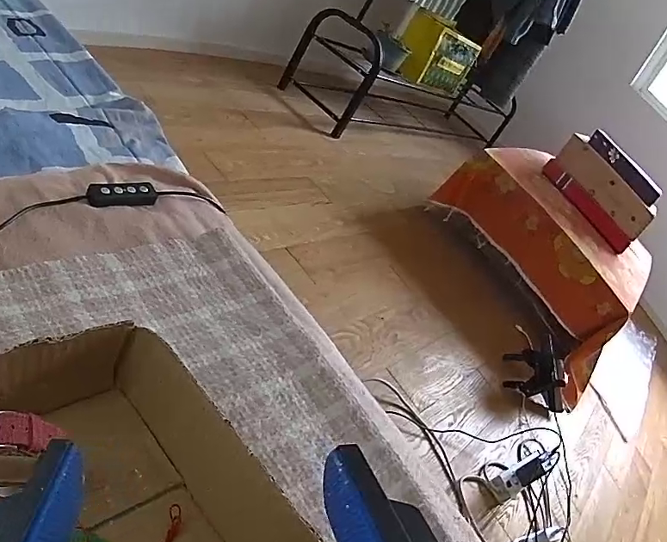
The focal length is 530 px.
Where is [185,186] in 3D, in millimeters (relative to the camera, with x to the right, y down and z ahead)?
(-151, -90, 534)

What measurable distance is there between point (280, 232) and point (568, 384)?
0.916m

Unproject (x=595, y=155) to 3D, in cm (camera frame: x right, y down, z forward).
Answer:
(92.5, -40.4, 165.7)

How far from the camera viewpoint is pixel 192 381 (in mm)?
287

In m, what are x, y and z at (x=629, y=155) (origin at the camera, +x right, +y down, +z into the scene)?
(1.766, -0.687, 2.711)

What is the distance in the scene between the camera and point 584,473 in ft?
3.958

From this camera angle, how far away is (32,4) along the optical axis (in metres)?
0.764

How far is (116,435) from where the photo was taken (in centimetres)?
29.4

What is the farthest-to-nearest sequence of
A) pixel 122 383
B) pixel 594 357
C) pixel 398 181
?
pixel 398 181 > pixel 594 357 > pixel 122 383

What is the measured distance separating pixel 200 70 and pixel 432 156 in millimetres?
1038

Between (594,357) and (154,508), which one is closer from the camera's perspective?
(154,508)

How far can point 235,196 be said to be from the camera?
1197 millimetres

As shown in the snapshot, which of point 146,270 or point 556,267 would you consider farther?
point 556,267

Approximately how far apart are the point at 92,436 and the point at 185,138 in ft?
3.632

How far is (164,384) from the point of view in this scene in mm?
297

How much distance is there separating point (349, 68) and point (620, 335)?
1.649m

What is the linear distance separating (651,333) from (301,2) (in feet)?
7.642

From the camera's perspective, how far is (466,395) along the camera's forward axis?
3.704 ft

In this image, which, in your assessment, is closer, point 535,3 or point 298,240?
point 298,240

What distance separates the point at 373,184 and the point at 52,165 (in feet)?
4.134

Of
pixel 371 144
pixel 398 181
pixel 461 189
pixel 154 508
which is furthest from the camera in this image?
pixel 371 144

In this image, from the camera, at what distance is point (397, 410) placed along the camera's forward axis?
96.5 cm

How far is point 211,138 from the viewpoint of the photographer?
53.11 inches
